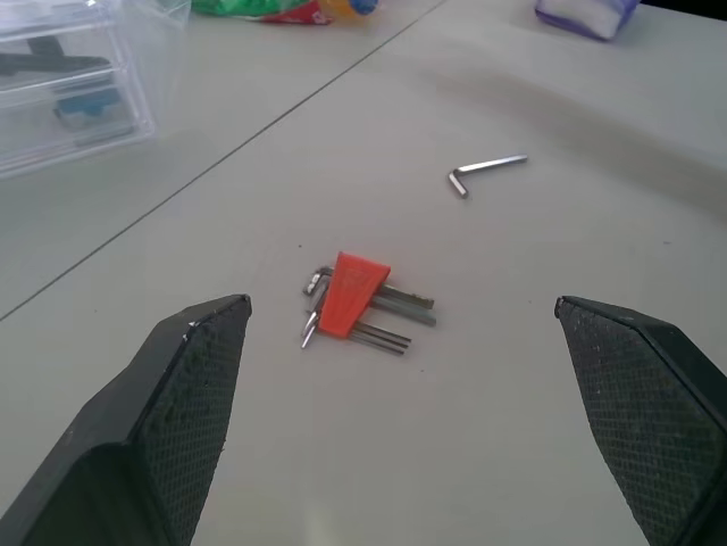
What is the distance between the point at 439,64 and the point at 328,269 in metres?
0.279

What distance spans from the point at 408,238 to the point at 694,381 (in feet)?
0.676

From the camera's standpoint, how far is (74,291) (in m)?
0.229

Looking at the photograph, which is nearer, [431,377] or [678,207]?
[431,377]

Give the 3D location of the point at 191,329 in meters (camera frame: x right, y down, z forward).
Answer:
(-0.028, 0.009, 0.073)

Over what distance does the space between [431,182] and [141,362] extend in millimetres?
256

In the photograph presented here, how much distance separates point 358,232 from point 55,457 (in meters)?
0.220

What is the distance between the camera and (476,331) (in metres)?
0.225

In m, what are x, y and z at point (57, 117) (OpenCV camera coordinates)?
(-0.199, -0.104, 0.288)

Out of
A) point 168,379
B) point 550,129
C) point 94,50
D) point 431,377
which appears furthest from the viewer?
point 550,129

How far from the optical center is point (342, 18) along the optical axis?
46.1 centimetres

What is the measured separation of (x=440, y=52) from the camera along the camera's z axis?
43.7 centimetres

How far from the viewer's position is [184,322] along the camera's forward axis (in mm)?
76

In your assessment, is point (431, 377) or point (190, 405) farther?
point (431, 377)

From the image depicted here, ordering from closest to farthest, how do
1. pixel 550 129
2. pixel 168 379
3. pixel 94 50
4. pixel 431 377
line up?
1. pixel 168 379
2. pixel 431 377
3. pixel 94 50
4. pixel 550 129

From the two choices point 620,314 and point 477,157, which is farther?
point 477,157

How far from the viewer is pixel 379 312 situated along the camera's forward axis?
0.756ft

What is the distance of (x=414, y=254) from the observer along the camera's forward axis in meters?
0.257

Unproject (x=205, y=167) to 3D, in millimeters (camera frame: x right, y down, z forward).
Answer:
(-106, -74, 302)

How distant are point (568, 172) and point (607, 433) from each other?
0.899 ft

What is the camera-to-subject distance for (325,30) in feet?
1.495

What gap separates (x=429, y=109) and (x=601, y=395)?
31.9 centimetres

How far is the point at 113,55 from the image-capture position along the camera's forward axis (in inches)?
11.29
